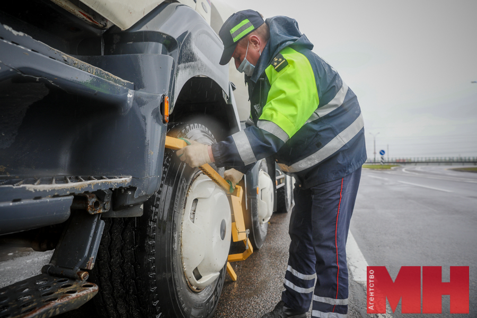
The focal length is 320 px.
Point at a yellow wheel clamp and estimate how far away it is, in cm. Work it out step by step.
Pixel: (233, 205)
Endpoints: (176, 138), (249, 255)
Span in pixels = sqrt((249 - 176)^2 + (255 - 138)^2) = 138 px
Physical span: about 77.6 cm
Depth = focal length * physical span / span in pixels = 320 * 77.6 / 138 = 179.9 cm
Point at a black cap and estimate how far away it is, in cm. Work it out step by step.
Pixel: (237, 31)
Endpoints: (220, 63), (253, 10)
Span in pixels = sqrt((253 - 220)^2 + (63 - 10)^2) = 62 px
Physical span: about 28.4 cm
Depth = focal length * physical span / span in pixels = 320 * 28.4 / 62 = 146.6 cm
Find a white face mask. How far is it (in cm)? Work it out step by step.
Pixel: (247, 64)
Endpoints: (245, 74), (249, 42)
Span in pixels = sqrt((249 - 245)^2 + (74 - 42)^2) = 32 px
Physical span: about 15.7 cm
Depth = focal length * physical span / span in pixels = 320 * 15.7 / 32 = 157.0 cm
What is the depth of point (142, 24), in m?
1.04
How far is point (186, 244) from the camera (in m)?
1.27
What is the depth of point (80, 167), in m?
0.92
